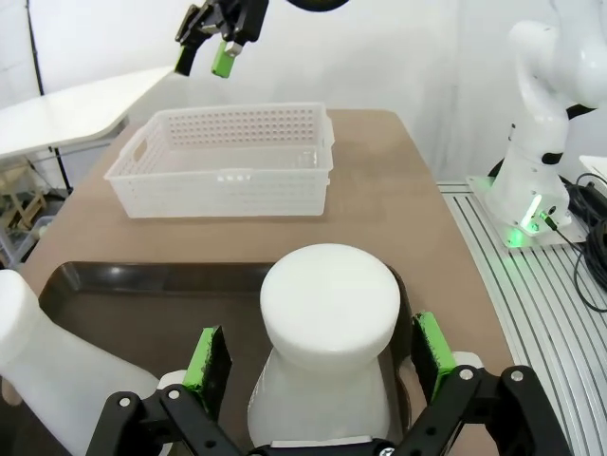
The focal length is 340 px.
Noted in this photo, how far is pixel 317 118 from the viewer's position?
53.1cm

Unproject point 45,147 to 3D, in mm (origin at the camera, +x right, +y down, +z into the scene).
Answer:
(-659, -216, 682)

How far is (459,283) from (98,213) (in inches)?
19.57

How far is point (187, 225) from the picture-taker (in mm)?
424

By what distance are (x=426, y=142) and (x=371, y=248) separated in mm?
1255

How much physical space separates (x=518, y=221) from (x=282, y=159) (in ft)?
1.616

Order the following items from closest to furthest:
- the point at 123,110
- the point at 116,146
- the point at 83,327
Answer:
the point at 83,327
the point at 116,146
the point at 123,110

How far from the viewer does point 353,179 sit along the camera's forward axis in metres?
0.496

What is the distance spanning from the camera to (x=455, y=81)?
129.7cm

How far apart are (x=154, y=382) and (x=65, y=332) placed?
0.332ft

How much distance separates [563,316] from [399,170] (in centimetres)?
39.6

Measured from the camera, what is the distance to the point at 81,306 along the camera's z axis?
1.055ft

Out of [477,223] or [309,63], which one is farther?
[309,63]

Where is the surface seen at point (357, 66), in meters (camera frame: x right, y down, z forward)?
(0.217, -0.676, 1.278)

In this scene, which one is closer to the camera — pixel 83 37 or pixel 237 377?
pixel 237 377

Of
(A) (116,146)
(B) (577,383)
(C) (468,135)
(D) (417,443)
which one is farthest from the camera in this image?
(C) (468,135)

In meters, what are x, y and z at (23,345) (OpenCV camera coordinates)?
(-0.126, 0.050, 0.111)

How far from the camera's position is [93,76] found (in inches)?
47.85

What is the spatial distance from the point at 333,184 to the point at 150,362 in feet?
1.095

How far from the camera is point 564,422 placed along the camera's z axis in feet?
1.085

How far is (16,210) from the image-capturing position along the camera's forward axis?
1.774m

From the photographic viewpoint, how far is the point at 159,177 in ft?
1.253

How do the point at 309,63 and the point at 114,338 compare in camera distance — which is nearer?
the point at 114,338
